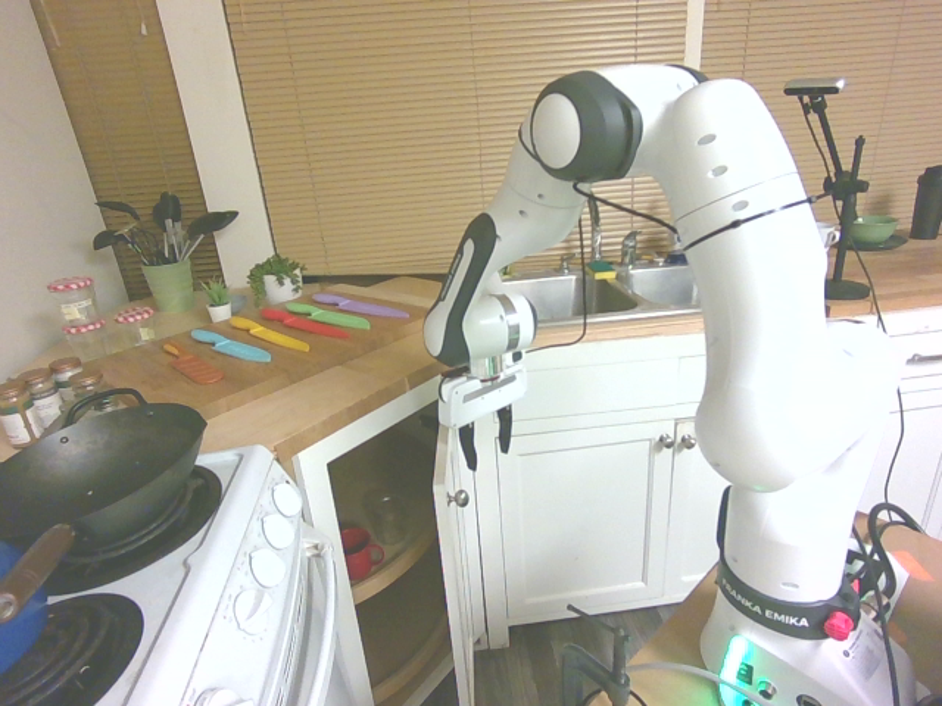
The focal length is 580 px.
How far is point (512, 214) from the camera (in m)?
0.735
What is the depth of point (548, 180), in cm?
68.7
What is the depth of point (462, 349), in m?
0.861
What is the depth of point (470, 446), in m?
1.031
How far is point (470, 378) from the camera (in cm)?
100.0
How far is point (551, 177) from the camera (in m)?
0.684
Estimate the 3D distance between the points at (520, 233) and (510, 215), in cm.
2.6
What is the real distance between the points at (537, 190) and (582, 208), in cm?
7.3
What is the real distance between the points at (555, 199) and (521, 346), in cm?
28.0
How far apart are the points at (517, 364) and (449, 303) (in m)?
0.275
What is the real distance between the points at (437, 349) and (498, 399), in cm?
22.8
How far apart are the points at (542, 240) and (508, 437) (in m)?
0.465
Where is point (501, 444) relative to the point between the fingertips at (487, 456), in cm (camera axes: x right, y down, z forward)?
2.6, -1.8, 2.6
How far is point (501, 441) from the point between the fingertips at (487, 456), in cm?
4.3
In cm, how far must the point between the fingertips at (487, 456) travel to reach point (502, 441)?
4.3
